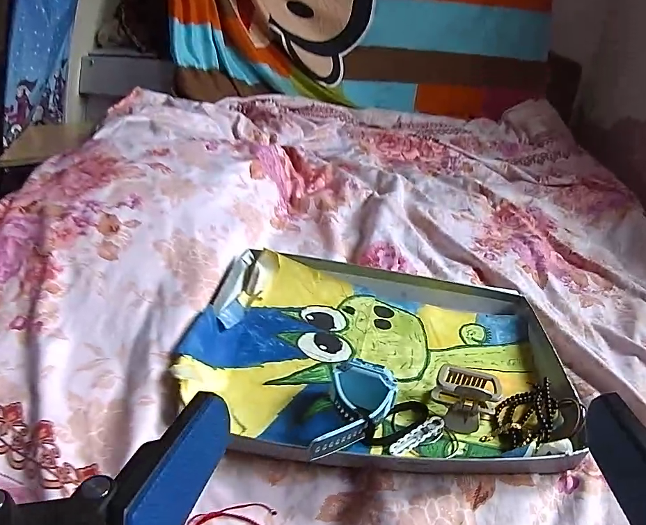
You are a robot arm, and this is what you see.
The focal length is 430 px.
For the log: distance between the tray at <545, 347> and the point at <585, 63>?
1.73 meters.
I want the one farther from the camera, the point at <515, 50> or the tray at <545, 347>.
The point at <515, 50>.
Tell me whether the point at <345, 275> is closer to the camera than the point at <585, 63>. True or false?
True.
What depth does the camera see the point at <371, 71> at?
1.53 meters.
